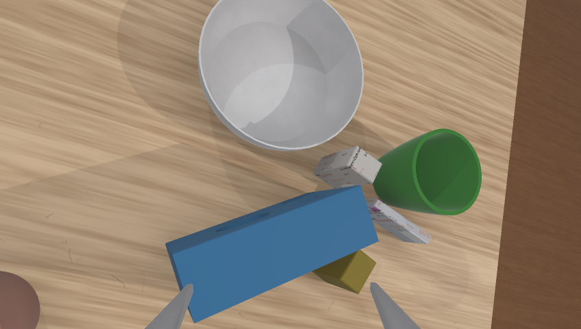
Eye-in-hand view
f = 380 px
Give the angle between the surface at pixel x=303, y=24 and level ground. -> 62 degrees
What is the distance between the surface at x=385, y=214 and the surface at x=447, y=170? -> 6.9 cm
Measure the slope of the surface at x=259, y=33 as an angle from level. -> 0 degrees
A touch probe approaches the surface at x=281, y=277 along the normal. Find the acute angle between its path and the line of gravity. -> 0 degrees
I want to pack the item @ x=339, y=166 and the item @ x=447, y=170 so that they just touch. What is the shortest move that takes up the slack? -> 2.0 cm
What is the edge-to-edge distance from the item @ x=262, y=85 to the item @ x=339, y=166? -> 1.2 cm
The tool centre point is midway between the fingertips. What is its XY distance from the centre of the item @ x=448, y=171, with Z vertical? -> 16.0 cm
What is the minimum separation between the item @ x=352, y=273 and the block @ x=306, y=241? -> 0.7 cm
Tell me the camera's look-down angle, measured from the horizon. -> 68 degrees
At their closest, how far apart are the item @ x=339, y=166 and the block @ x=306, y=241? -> 1.5 cm
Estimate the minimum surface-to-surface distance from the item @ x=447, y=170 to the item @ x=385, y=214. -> 0.7 cm
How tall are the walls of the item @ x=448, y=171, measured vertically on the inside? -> 5.8 cm
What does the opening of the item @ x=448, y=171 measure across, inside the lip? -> 5.7 cm
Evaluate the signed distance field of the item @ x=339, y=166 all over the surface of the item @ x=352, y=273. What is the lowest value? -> 4.4 cm
